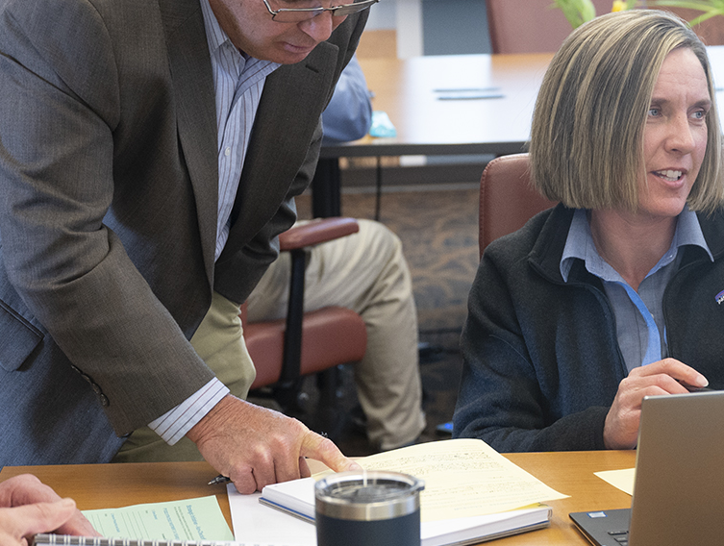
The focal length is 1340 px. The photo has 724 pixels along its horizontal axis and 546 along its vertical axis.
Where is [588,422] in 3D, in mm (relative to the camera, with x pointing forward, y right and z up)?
(1629, 271, -179)

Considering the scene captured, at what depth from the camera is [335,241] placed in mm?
2980

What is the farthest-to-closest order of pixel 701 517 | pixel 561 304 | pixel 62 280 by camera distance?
pixel 561 304, pixel 62 280, pixel 701 517

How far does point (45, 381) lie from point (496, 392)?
58 centimetres

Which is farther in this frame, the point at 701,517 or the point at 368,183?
the point at 368,183

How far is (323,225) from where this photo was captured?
2659 mm

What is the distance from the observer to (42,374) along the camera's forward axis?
1697 mm

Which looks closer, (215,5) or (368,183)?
(215,5)

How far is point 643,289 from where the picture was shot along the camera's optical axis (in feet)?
6.01

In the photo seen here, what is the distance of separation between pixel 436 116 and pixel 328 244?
576mm

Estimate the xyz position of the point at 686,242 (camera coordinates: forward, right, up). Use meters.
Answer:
(1.80, 0.43, 0.04)

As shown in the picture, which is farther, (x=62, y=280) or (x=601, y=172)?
(x=601, y=172)

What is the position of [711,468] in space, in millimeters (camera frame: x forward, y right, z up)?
(1159, 295, -166)

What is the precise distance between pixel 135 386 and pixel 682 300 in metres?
0.75

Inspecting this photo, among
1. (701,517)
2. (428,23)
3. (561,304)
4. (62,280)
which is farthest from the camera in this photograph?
(428,23)

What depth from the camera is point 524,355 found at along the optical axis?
1.79 meters

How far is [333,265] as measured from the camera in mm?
2989

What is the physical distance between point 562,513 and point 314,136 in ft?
2.46

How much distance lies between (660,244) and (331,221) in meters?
0.99

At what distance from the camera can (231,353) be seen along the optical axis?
209 centimetres

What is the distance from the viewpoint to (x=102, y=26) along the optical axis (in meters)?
1.53

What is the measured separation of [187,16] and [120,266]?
33 centimetres

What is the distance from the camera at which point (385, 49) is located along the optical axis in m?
5.92
